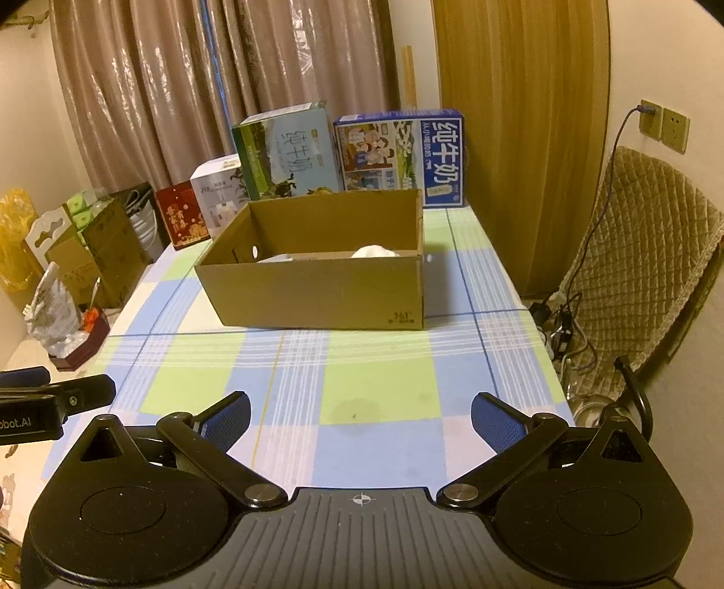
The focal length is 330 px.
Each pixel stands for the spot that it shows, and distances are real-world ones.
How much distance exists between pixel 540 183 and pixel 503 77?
321 millimetres

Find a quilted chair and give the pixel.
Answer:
(643,263)

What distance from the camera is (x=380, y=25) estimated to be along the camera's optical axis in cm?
109.5

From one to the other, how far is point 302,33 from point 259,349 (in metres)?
1.41

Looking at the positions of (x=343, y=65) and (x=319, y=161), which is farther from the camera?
(x=343, y=65)

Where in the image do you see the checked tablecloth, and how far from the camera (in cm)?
[376, 385], 43.4 cm

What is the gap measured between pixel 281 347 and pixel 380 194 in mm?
309

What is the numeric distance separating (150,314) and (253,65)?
1294 millimetres

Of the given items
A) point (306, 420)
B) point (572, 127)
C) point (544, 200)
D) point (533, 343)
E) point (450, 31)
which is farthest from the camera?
point (544, 200)

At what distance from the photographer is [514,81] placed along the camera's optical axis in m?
0.62

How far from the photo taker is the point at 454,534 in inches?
1.81

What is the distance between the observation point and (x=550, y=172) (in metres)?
0.78

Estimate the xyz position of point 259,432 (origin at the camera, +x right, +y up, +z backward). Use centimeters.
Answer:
(-12.7, -15.0, -39.7)

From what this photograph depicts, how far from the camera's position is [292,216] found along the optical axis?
62.4 centimetres

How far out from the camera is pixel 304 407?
1.377 ft

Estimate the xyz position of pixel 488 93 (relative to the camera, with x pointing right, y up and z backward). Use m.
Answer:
(0.308, 0.530, -0.649)

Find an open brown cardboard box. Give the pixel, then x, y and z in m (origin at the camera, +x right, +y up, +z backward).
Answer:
(317, 290), at (-0.059, 0.032, -0.463)

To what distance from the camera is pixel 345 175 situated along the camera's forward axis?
72.9cm

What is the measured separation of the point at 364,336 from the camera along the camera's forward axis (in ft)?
1.65

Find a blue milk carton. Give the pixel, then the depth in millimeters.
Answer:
(401, 156), 688 millimeters

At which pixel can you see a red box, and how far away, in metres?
(181, 215), 0.736 metres

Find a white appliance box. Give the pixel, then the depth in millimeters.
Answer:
(217, 190), 694 millimeters
